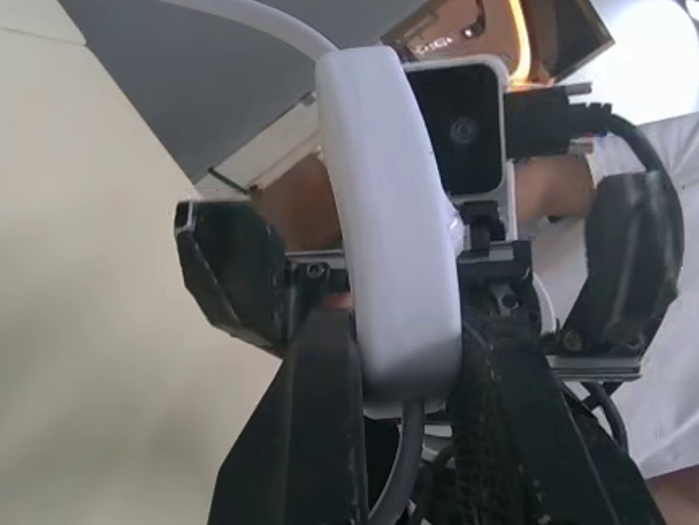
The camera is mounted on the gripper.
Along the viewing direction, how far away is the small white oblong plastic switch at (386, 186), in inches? 3.5
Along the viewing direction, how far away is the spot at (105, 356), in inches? 13.6
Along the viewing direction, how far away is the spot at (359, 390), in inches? 2.9
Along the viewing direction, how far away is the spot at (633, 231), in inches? 5.2
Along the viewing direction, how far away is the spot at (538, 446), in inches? 2.5
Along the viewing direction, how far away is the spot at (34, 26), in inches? 20.4
